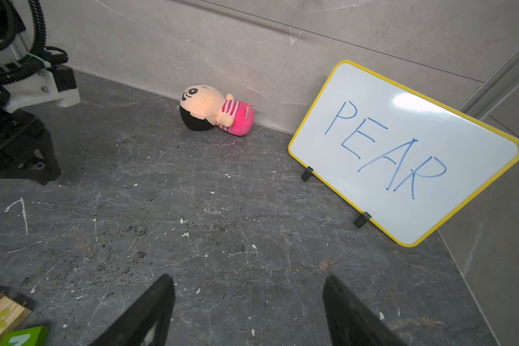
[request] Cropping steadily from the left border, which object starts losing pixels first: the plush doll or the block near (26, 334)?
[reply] the block
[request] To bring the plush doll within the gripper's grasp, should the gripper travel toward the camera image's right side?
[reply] no
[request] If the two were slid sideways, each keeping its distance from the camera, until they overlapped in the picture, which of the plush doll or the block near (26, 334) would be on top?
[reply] the block
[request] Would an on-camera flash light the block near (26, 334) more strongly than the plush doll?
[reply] yes
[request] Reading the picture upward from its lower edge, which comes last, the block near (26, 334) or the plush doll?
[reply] the plush doll
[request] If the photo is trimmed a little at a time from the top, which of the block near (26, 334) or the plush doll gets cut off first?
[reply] the plush doll
